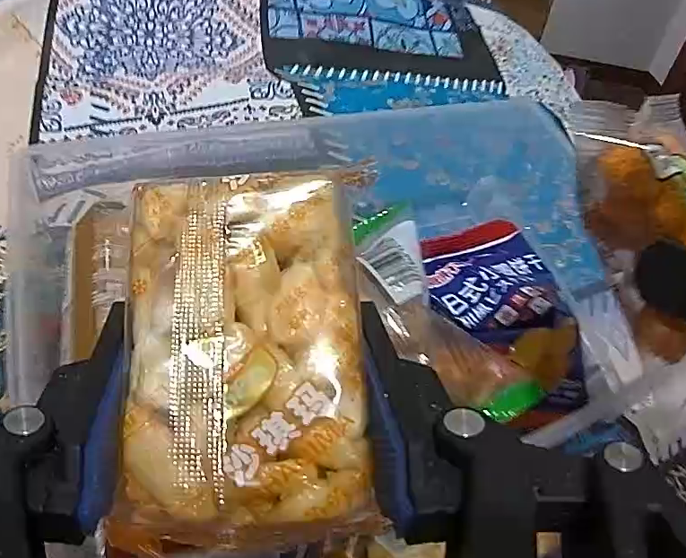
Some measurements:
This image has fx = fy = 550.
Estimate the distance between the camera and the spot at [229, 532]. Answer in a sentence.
The depth is 3 inches.
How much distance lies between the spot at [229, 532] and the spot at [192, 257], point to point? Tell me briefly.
About 2 inches apart.
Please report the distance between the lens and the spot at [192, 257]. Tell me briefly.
Maybe 4 inches.
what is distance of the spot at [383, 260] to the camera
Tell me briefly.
Around 8 inches.
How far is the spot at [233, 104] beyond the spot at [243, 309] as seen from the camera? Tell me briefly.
About 9 inches.
